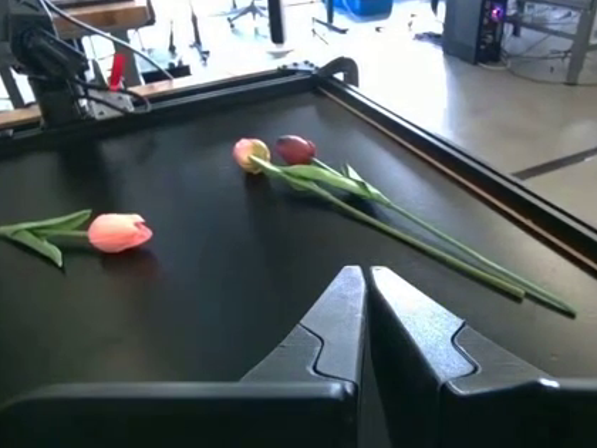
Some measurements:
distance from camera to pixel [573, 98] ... 261.5 cm
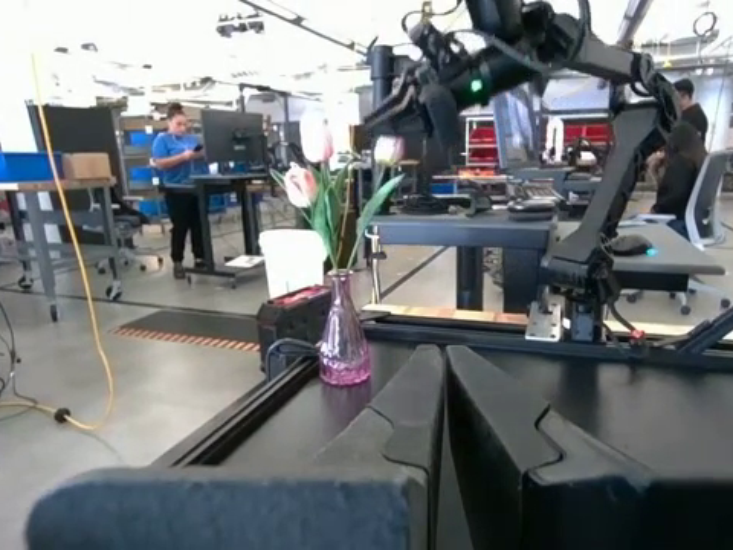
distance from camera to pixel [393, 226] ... 116.8 cm
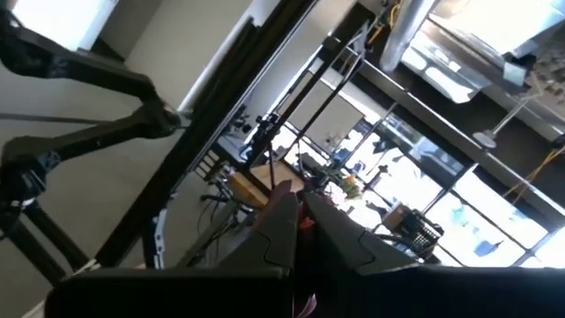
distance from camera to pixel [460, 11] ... 222.7 cm
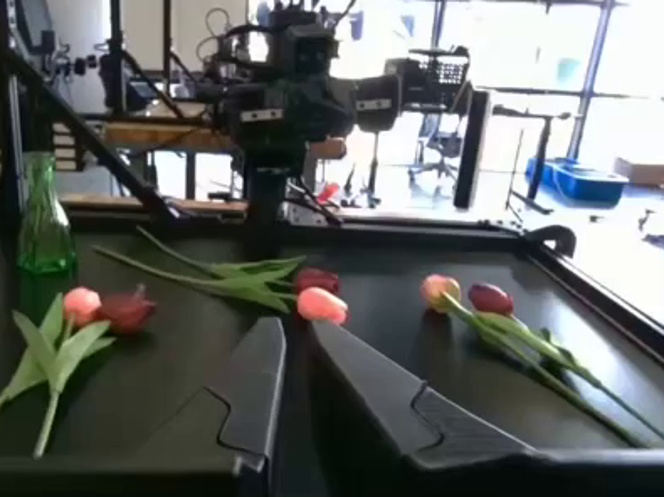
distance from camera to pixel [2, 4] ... 62.0 cm
